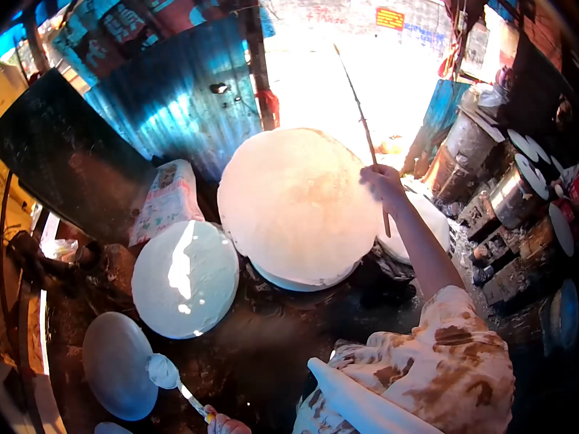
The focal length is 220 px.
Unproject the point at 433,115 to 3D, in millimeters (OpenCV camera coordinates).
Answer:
(1102, -783, 1302)

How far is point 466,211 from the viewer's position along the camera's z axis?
1.36 metres

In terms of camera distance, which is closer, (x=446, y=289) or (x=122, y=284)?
(x=446, y=289)

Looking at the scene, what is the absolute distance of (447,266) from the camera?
323 millimetres

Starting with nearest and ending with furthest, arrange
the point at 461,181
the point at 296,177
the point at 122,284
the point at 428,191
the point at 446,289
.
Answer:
the point at 446,289 < the point at 296,177 < the point at 122,284 < the point at 461,181 < the point at 428,191

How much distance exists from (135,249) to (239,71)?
0.92 metres

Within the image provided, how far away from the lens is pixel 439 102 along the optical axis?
3.890ft

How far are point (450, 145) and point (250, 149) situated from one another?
5.075 feet

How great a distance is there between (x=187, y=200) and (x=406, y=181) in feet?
5.89

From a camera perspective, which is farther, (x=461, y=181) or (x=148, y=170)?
(x=461, y=181)

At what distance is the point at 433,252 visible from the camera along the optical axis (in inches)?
13.36

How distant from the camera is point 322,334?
1.16m

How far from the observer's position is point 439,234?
2.470 ft

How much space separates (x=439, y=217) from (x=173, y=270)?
1032 millimetres

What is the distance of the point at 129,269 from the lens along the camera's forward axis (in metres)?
0.75

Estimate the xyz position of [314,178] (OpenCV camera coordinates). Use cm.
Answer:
(5.4, -8.0, 46.1)

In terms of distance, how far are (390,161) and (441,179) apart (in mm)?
811

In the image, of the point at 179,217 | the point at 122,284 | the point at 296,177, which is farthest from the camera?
the point at 179,217

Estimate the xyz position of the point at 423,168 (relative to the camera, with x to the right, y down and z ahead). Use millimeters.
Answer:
(1255, -461, 1762)

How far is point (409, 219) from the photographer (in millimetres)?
374

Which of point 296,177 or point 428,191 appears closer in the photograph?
point 296,177

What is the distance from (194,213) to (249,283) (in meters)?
0.43

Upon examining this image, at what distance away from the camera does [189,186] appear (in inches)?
41.33
